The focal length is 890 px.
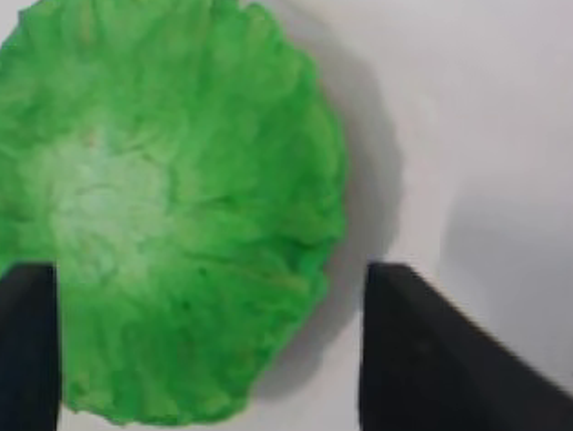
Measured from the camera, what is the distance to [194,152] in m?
0.219

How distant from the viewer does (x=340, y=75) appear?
0.739 feet

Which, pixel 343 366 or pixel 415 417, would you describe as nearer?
pixel 415 417

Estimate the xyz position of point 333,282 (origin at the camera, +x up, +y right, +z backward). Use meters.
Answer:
(-0.017, 0.012, -0.234)

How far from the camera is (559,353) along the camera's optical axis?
21.2cm

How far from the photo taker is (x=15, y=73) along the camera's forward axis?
9.47 inches

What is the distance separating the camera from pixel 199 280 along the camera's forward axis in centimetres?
22.3

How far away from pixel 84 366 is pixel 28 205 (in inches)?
1.84

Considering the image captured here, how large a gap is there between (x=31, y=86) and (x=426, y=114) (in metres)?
0.107

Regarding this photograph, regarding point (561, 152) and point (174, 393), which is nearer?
point (561, 152)

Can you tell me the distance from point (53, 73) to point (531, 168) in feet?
0.410

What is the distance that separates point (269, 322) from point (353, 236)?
33 millimetres

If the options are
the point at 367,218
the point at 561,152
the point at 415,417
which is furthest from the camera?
the point at 367,218

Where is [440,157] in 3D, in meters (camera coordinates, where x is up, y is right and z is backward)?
(0.014, 0.037, -0.217)

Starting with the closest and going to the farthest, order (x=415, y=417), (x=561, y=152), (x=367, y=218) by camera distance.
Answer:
(x=415, y=417) < (x=561, y=152) < (x=367, y=218)

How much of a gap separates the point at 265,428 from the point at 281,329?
0.146ft

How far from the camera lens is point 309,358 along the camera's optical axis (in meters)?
0.239

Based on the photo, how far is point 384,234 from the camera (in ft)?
0.742

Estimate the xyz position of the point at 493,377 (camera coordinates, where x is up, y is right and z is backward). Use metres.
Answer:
(-0.015, 0.020, -0.091)

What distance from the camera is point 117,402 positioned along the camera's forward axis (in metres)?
0.235

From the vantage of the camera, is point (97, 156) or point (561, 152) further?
point (97, 156)

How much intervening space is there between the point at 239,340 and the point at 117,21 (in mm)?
87

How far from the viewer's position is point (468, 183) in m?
0.215
